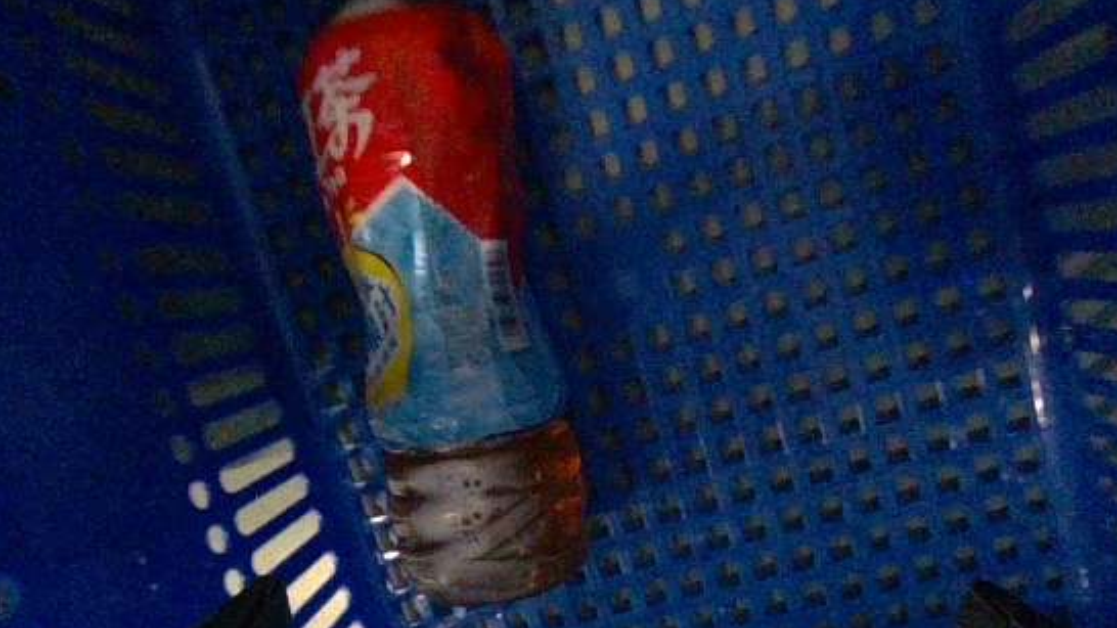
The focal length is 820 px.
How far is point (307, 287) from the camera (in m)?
0.29
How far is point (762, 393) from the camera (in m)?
0.28
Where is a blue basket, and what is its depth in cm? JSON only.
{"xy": [868, 273], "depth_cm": 26.1}
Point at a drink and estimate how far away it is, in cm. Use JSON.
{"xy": [406, 80], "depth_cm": 21.7}
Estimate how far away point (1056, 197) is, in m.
0.23
